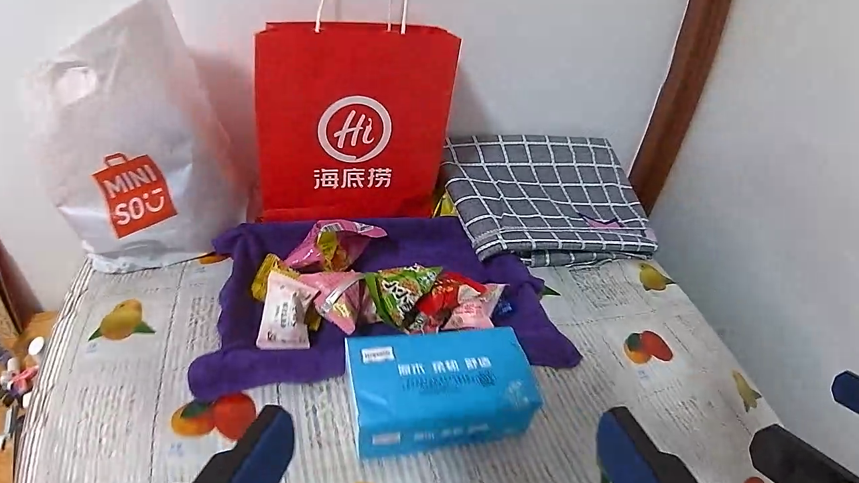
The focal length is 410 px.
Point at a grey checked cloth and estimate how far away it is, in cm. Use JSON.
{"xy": [555, 199], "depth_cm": 60.2}
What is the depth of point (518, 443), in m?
0.360
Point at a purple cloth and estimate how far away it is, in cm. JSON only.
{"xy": [238, 366], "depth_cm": 33.0}
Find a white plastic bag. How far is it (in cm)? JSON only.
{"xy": [138, 169], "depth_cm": 33.8}
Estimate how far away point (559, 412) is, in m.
0.392
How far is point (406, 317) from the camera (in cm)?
40.3
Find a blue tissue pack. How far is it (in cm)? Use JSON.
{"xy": [421, 393], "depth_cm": 31.3}
